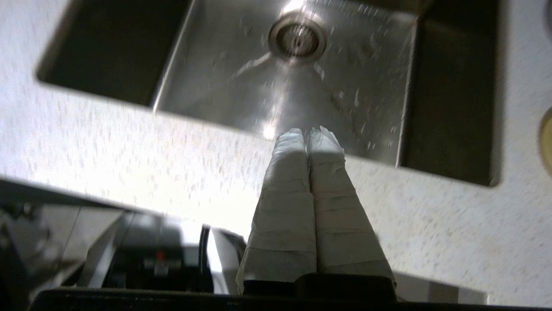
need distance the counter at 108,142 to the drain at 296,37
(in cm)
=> 42.6
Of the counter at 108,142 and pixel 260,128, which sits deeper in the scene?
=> pixel 260,128
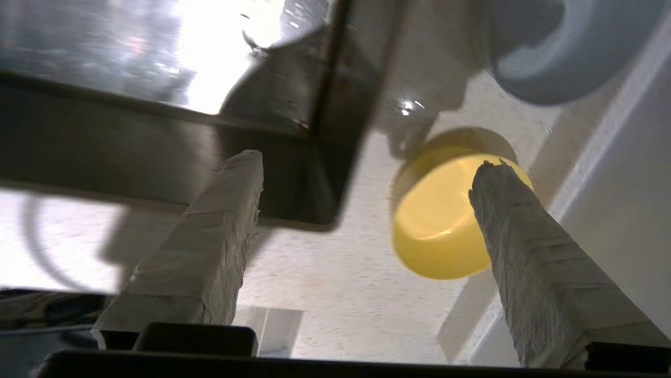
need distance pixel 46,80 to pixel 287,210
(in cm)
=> 34.5
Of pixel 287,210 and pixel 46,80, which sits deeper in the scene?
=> pixel 46,80
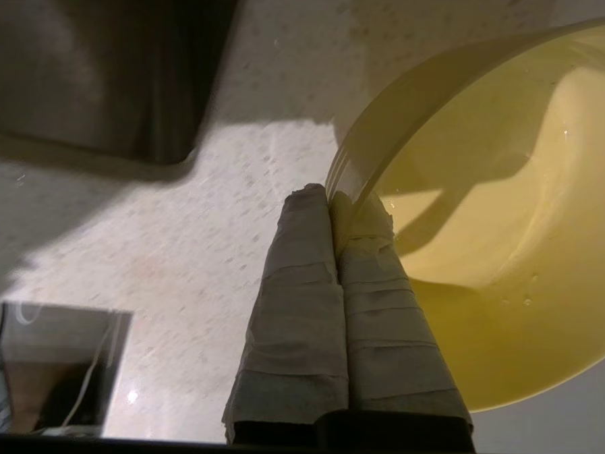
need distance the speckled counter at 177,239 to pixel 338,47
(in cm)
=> 12.0
